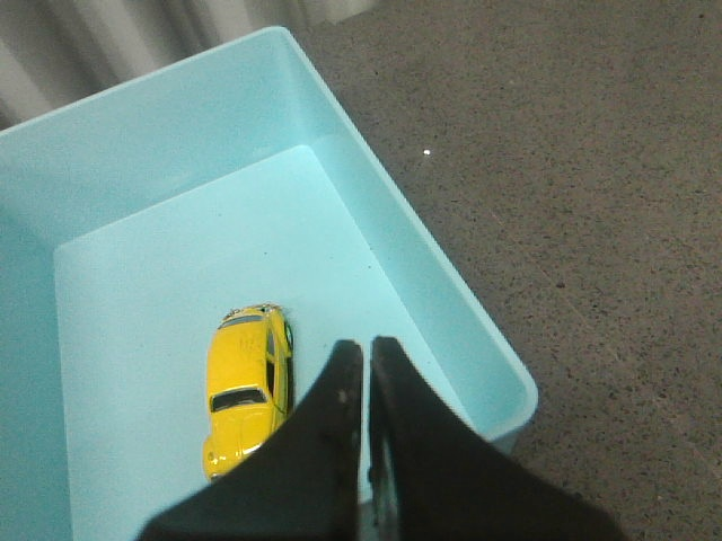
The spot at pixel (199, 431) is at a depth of 320 millimeters.
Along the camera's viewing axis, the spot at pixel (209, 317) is 367 millimeters out.
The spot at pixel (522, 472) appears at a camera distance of 67 millimeters.
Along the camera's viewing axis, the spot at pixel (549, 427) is 295 millimeters out.
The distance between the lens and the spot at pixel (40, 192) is 392 millimeters.
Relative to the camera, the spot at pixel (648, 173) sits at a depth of 390 millimeters.
